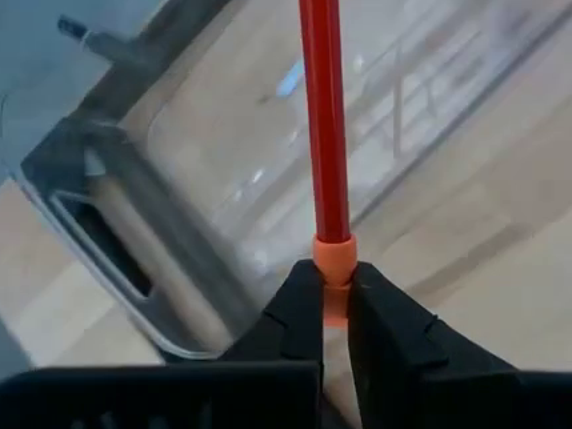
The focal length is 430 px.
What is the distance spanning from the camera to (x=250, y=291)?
0.304 metres

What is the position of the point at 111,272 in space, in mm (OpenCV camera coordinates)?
(-126, 42, 317)

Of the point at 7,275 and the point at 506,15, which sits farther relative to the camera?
the point at 7,275

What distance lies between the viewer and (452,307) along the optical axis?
0.266m

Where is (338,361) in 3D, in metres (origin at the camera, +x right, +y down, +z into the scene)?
(0.035, 0.099, 0.291)

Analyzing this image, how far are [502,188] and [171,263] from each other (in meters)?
0.221

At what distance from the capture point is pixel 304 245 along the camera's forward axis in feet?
0.951

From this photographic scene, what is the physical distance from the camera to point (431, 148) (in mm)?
261

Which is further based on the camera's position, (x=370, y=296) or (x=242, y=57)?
(x=242, y=57)

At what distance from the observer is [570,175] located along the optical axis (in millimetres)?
240

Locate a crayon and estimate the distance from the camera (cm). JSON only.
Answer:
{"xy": [323, 115], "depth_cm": 8.9}

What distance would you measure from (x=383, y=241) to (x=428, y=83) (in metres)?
0.102

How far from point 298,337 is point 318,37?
5.6 cm

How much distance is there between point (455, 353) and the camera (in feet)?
0.201

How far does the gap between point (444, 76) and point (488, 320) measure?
0.151 meters

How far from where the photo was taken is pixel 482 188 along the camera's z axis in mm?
255

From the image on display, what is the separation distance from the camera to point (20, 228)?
14.03 inches

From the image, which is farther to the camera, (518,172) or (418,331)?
(518,172)
